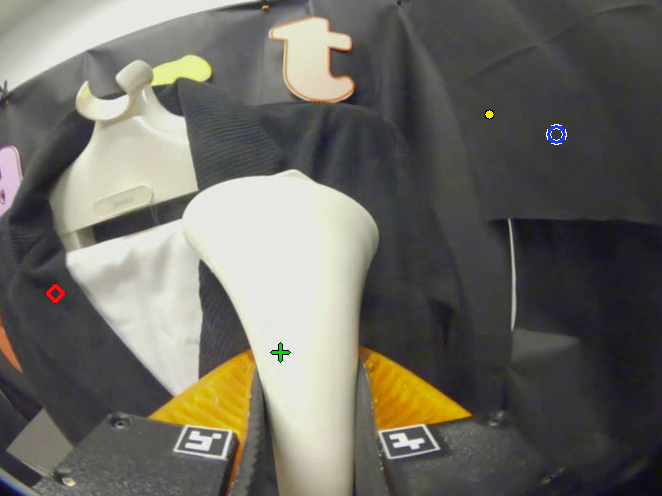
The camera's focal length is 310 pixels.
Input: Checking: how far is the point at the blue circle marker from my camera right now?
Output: 39.8 cm
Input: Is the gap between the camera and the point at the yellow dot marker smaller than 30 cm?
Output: No
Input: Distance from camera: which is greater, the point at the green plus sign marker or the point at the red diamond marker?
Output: The point at the red diamond marker
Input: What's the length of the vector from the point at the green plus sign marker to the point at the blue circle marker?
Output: 57.2 cm
